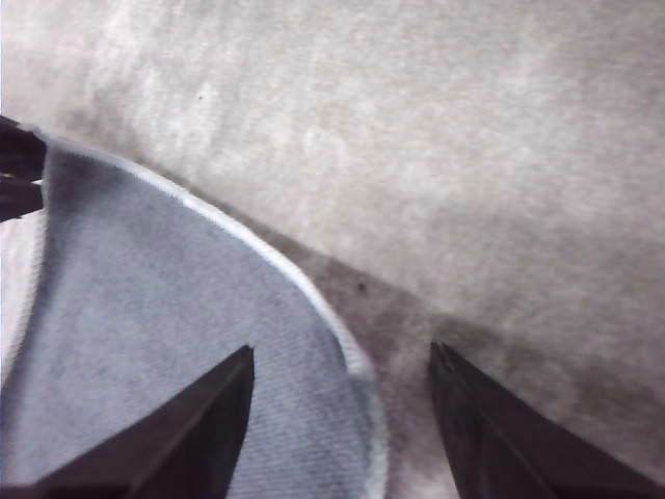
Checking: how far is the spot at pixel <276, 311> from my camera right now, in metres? 0.162 m.
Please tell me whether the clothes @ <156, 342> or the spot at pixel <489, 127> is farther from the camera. The clothes @ <156, 342>.
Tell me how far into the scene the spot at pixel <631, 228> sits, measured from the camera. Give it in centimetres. 10.4 cm.
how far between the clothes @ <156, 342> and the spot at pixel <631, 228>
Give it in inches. 7.0 in.
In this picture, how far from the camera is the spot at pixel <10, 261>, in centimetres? 30.6 cm.
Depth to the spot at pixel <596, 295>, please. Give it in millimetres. 106 mm.
